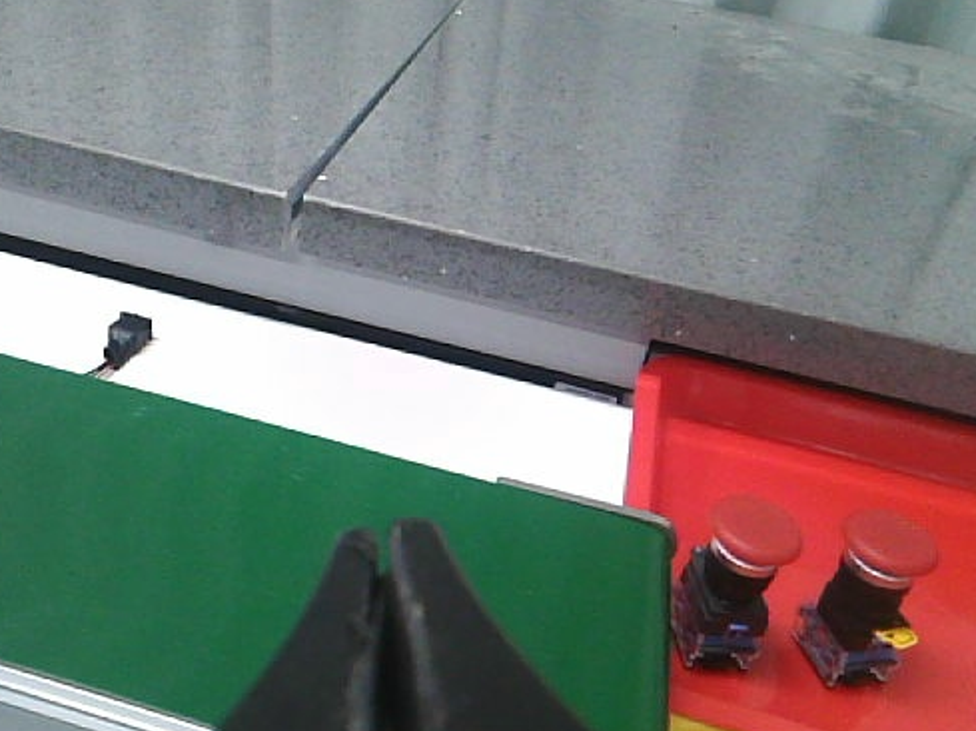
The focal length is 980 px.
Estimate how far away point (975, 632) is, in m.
0.479
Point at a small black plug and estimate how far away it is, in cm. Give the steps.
Pixel: (130, 336)
Endpoints: (107, 356), (145, 318)
Size in the image = √((145 − 107)² + (356 − 318)²) = 54 px
True size ≈ 3.4 cm
Distance from the camera = focal length × true size ÷ size in the image = 980 × 3.4 ÷ 54 = 61.7 cm
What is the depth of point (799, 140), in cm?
75.2
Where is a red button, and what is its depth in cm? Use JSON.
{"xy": [893, 546], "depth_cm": 41.1}
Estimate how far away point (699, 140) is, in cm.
72.6
